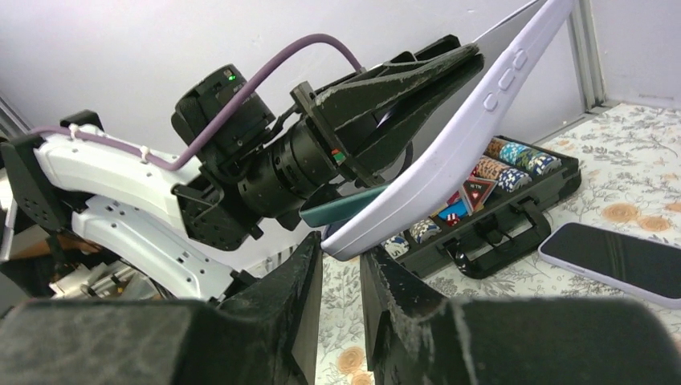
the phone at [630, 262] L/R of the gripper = Right.
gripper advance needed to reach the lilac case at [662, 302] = 0.053 m.
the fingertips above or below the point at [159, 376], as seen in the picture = Above.
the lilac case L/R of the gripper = Right.
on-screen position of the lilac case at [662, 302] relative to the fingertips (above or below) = Below.
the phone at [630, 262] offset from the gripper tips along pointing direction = 0.104 m.
